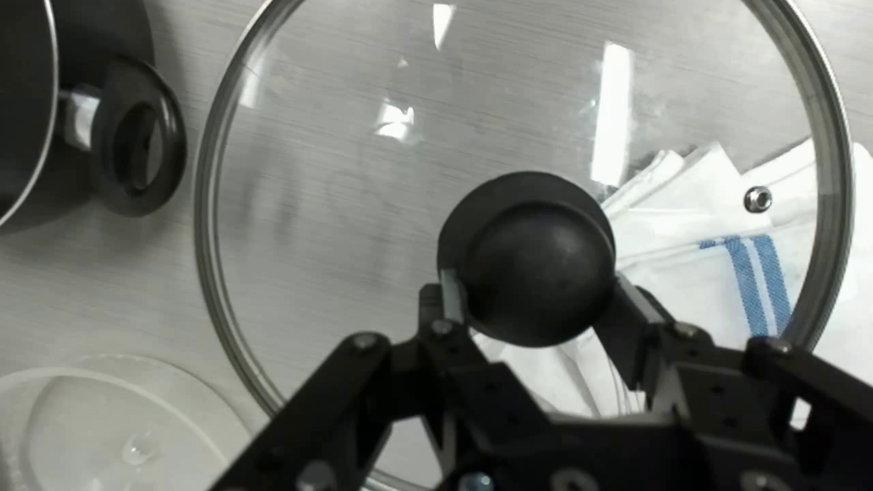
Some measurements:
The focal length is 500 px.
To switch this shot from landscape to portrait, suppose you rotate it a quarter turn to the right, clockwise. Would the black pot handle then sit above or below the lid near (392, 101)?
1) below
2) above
2
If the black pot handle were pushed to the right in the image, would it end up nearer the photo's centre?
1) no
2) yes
2
